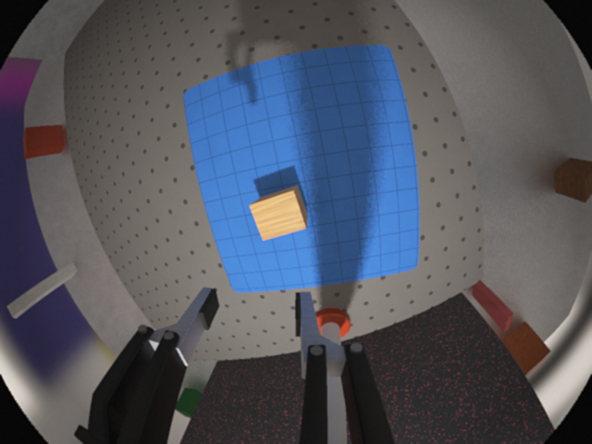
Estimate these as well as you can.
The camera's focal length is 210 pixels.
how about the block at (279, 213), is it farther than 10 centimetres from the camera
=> yes
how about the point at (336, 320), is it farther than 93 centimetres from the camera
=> no
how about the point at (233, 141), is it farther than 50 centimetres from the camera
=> no
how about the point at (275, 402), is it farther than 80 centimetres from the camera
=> no
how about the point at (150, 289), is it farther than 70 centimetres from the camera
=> no
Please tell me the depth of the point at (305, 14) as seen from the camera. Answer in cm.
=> approximately 24.0 centimetres
